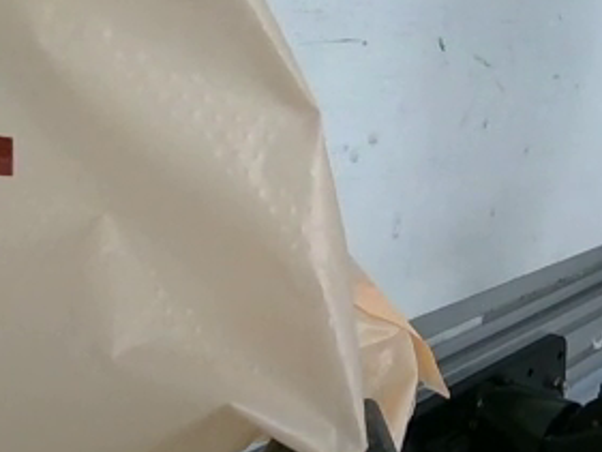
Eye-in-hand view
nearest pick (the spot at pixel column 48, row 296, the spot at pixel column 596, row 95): the spot at pixel column 48, row 296
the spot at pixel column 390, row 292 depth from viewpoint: 18.5 in
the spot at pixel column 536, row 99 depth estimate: 21.5 in
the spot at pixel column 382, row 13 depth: 17.2 in
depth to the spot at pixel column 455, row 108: 19.2 in
